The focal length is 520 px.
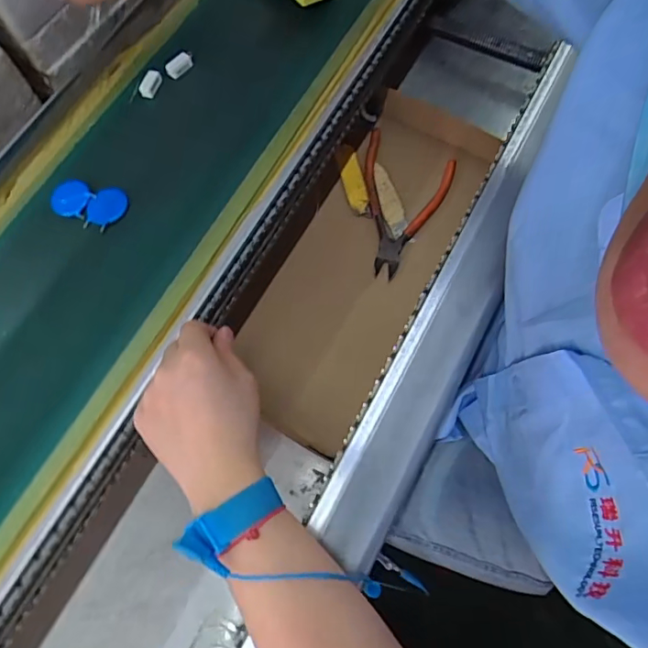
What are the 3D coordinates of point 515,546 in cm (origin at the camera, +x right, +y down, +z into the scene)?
(17.2, 20.0, 46.4)

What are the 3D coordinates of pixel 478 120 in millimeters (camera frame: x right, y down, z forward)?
(185, -243, 616)

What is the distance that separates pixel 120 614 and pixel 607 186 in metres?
0.466

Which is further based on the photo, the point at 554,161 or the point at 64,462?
the point at 64,462

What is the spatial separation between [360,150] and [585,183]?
316mm

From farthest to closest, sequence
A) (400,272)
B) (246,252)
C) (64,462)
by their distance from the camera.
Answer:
(400,272) > (246,252) > (64,462)

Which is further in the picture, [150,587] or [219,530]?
[150,587]

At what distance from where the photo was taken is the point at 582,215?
0.286 meters

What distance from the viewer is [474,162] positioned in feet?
1.843

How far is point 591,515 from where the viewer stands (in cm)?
28.0

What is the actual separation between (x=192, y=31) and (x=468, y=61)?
0.315 m

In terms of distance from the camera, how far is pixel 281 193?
43.4 centimetres

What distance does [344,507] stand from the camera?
336mm

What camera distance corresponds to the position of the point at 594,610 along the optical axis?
0.240 metres

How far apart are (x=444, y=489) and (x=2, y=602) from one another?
1.135ft

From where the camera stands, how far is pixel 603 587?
0.826ft

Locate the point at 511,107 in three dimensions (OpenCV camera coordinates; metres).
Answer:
(0.221, -0.255, 0.607)

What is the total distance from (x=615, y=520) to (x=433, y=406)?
0.435ft

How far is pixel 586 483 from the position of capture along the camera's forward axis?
286 mm

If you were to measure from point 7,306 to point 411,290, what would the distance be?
1.141ft

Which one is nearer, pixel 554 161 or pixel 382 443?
pixel 554 161

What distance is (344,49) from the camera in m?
0.453

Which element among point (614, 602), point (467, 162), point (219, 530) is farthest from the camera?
point (467, 162)
